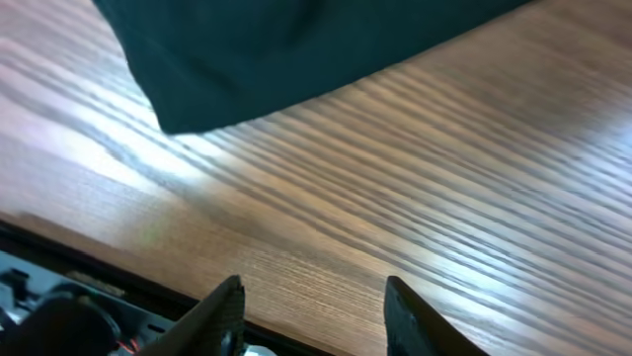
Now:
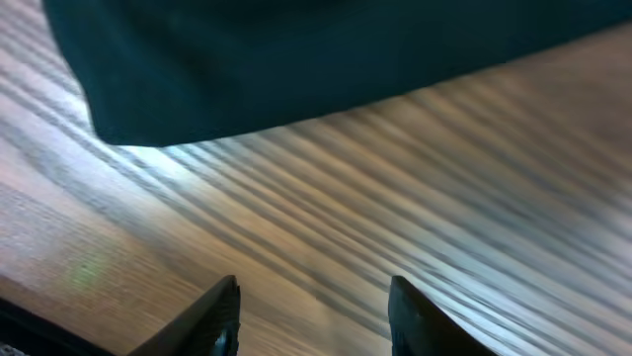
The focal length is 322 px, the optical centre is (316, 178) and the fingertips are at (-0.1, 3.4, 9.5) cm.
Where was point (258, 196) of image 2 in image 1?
[267, 160]
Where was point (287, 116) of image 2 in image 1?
[282, 103]
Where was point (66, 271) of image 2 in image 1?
[140, 231]
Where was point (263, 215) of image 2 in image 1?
[271, 173]
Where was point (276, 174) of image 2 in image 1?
[277, 144]
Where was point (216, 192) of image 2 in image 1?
[240, 161]
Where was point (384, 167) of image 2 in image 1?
[346, 132]
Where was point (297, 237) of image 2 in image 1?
[297, 185]
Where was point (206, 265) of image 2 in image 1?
[238, 214]
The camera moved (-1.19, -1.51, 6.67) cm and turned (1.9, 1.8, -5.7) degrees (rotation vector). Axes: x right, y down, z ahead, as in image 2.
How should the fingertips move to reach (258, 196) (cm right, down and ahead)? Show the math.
Same point in image 1: (267, 160)
Lens distortion: small
Without the rotation = (267, 160) rotated by (-1.9, -1.8, 5.7) degrees = (258, 165)
Shift in y = 165 − 196 = -31 px
Pixels from centre = 165 − 178 = -13 px
Depth = (focal length × move down − pixels from centre × move ahead) ÷ shift = (322 × (-1.51) − (-13) × 6.67) ÷ (-31) = (-486.22 − (-86.71)) ÷ (-31) = -399.51 ÷ (-31) = 12.9 cm
Right of the camera = (x − centre x) × depth ÷ focal length = (258 − 316) × 12.9 ÷ 322 = -2.3 cm
Down from the camera = (y − centre y) × depth ÷ focal length = (196 − 178) × 12.9 ÷ 322 = 0.7 cm
From the fingertips = (right, down, depth) − fingertips = (-2.3, 0.7, 12.9) − (-0.1, 3.4, 9.5) = (-2.2, -2.7, 3.4) cm
Would the fingertips close on that exact spot? no
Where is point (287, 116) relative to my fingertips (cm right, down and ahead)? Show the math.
Same point in image 1: (282, 103)
Lens distortion: small
Without the rotation = (282, 103) rotated by (-1.9, -1.8, 5.7) degrees = (279, 110)
Shift in x = 279 − 287 = -8 px, too small to triangulate
Depth by eye ≈ 11.7 cm
Right of the camera = (x − centre x) × depth ÷ focal length = (287 − 316) × 11.7 ÷ 322 = -1.1 cm
Down from the camera = (y − centre y) × depth ÷ focal length = (116 − 178) × 11.7 ÷ 322 = -2.3 cm
From the fingertips = (right, down, depth) − fingertips = (-1.1, -2.3, 11.7) − (-0.1, 3.4, 9.5) = (-1.0, -5.7, 2.2) cm
Would the fingertips close on that exact spot? no
